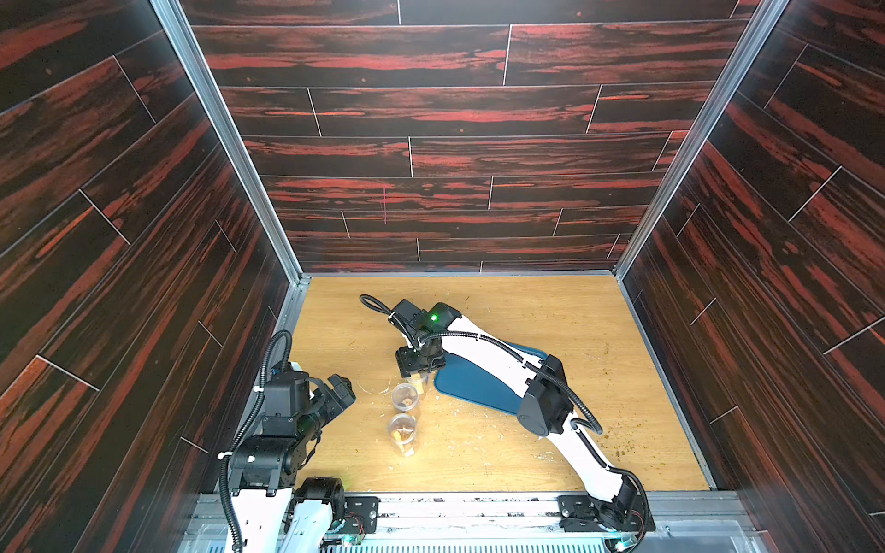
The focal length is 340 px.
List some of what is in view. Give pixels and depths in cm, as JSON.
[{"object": "near clear jar", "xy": [403, 428], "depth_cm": 79.1}]
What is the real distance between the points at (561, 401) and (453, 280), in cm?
66.3
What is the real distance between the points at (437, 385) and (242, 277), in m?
0.620
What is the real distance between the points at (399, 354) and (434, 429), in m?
0.240
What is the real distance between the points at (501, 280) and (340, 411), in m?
0.763
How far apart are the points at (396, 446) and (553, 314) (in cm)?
64.4
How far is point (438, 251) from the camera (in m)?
1.162
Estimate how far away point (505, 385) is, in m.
0.606
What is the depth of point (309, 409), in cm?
55.0
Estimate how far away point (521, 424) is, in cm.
62.1
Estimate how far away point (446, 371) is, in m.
0.985
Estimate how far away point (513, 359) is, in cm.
57.8
